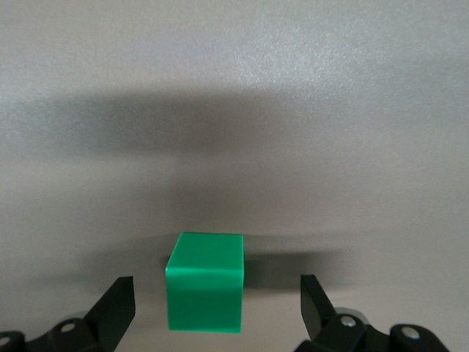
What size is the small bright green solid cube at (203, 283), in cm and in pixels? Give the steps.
Physical span: about 4.7 cm
Edge pixels: (202, 332), (206, 234)
Span in pixels = sqrt((206 - 202)^2 + (332 - 234)^2) = 98 px
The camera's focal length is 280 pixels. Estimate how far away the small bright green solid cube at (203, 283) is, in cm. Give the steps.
Distance = focal length * physical span / span in pixels = 280 * 4.7 / 98 = 13.4 cm
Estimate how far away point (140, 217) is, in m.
0.153
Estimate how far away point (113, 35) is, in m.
0.128
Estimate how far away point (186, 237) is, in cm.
15.2
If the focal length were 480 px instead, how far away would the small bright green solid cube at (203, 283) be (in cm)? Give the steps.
Distance = focal length * physical span / span in pixels = 480 * 4.7 / 98 = 23.0 cm
